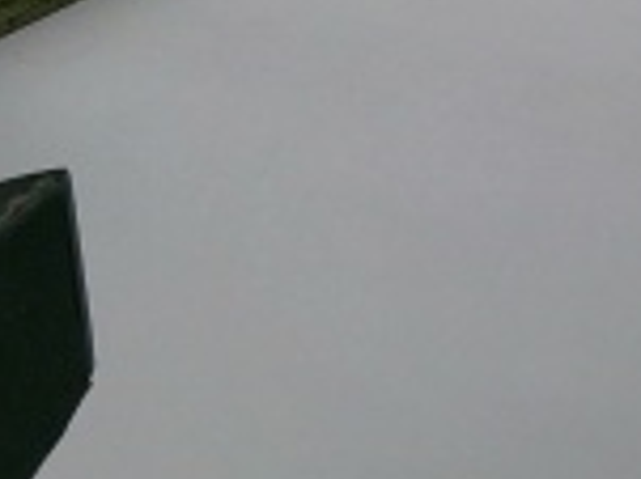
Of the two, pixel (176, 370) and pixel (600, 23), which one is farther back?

pixel (600, 23)

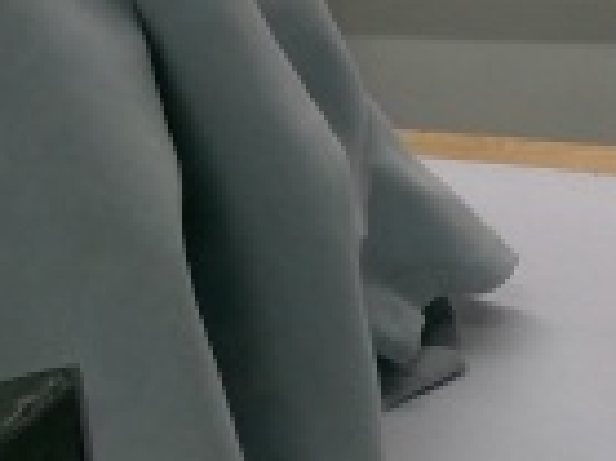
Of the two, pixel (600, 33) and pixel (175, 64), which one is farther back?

pixel (600, 33)

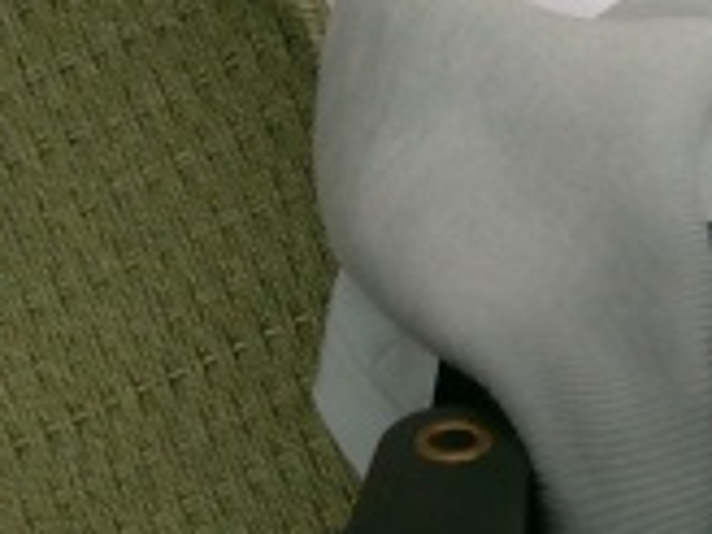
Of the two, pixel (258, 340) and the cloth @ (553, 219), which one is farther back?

pixel (258, 340)

